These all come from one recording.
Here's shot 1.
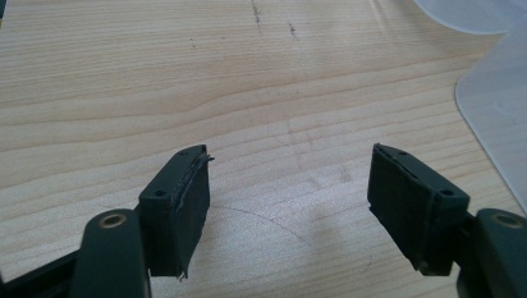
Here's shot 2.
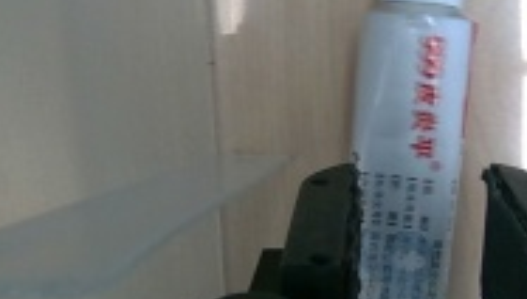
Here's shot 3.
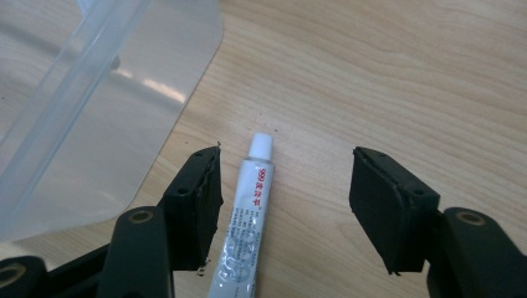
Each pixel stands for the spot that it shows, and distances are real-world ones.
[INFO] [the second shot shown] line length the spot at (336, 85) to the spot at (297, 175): 2.1 cm
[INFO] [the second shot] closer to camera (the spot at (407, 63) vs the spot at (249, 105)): The spot at (407, 63)
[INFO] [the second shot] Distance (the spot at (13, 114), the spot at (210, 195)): 4.6 cm
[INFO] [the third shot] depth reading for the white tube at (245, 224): 15.9 cm
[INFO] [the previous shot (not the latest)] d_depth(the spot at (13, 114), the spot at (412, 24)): 5.3 cm
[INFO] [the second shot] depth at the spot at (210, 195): 13.6 cm
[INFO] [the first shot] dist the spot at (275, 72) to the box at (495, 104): 11.9 cm
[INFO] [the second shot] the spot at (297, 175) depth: 13.4 cm
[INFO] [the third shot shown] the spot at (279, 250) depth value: 17.2 cm
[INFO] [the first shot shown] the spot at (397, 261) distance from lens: 12.0 cm
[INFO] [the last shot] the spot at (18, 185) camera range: 8.5 cm
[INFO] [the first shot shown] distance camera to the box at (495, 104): 14.8 cm
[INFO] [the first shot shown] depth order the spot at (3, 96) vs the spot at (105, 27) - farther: The spot at (105, 27)
